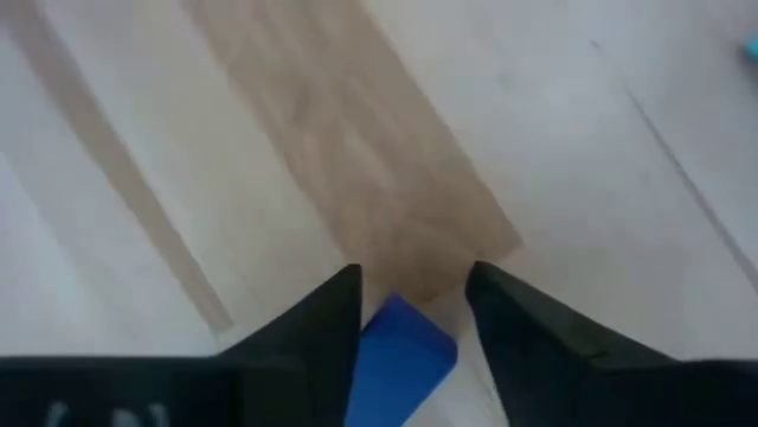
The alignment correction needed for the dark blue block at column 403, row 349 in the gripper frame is 0.01 meters to the left and 0.01 meters down.
